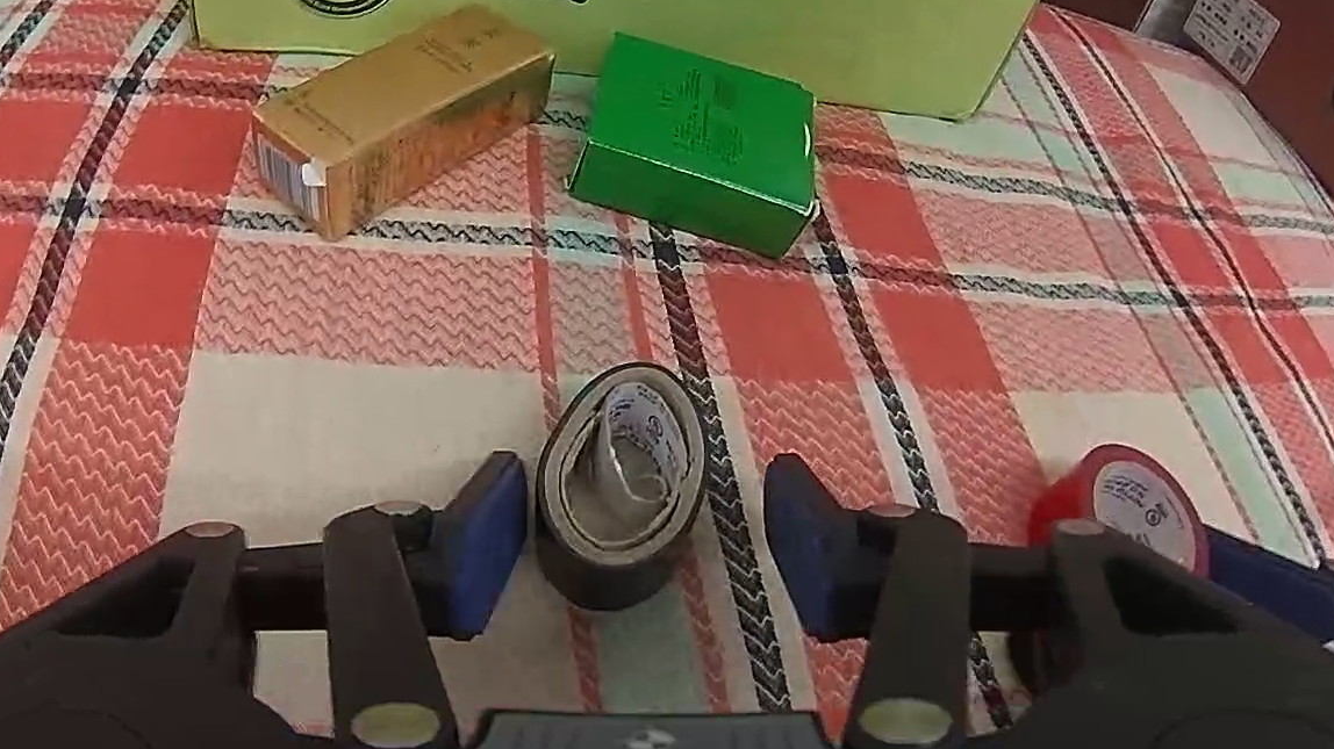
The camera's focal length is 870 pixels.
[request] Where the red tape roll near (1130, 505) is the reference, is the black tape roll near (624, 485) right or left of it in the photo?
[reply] left
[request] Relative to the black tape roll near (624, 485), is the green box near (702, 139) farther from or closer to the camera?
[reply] farther
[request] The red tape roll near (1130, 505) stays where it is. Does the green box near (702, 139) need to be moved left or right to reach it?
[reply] right
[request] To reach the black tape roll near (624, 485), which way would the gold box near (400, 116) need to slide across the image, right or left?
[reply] right
